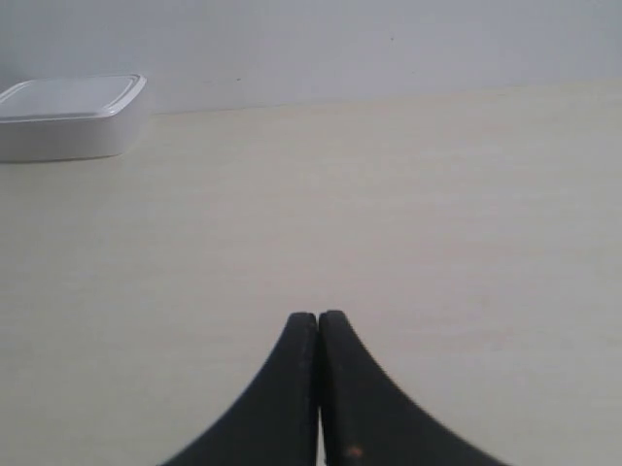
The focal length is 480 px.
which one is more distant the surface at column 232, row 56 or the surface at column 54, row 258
the surface at column 232, row 56
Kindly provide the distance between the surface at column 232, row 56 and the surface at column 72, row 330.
15.6 inches
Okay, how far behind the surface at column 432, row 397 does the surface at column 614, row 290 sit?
2.3 inches
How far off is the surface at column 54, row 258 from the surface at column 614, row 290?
18.0 inches
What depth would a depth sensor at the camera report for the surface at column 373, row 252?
16.0 inches
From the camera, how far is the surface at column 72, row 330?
14.3 inches
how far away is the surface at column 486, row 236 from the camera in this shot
16.3 inches
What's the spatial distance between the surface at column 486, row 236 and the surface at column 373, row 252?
3.9 inches
